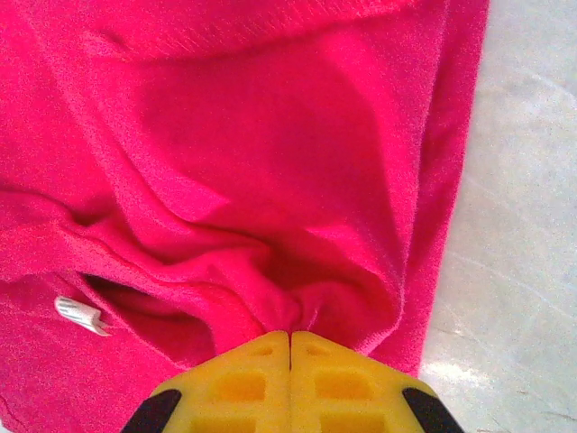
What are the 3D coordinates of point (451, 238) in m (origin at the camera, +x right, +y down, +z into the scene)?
(0.058, 0.007, 0.122)

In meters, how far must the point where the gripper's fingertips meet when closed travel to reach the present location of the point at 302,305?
0.029

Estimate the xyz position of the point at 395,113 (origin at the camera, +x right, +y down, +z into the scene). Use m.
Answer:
(0.034, -0.032, 0.107)

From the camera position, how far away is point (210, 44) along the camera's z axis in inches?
4.46

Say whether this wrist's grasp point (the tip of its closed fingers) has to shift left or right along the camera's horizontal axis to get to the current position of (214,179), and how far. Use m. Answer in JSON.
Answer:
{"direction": "left", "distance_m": 0.026}

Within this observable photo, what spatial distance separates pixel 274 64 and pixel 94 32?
0.064 m

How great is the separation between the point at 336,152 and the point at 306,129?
0.012m

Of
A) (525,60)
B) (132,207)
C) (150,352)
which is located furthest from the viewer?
(150,352)

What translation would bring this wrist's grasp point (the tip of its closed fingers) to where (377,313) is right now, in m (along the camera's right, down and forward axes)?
(0.030, -0.003, 0.027)

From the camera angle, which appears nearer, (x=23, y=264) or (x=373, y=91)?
(x=373, y=91)

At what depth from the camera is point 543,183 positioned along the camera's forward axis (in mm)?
109

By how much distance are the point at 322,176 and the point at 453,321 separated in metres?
0.071

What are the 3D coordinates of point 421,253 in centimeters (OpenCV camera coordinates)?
(4.7, 1.2, 12.0)

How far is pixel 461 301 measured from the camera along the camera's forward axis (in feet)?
0.411

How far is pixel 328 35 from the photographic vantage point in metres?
0.107

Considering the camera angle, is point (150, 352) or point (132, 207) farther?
point (150, 352)

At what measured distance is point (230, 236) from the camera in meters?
0.131

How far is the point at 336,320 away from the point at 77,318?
0.426 ft

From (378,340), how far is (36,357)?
19.7 centimetres

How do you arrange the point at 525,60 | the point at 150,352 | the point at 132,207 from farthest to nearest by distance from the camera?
the point at 150,352
the point at 132,207
the point at 525,60

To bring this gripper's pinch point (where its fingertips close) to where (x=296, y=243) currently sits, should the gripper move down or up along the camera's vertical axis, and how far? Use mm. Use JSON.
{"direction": "up", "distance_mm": 26}

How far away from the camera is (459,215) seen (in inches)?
4.73

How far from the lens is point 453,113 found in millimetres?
107

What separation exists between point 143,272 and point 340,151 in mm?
90

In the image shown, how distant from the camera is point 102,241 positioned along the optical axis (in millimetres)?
148

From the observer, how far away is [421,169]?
0.372 ft
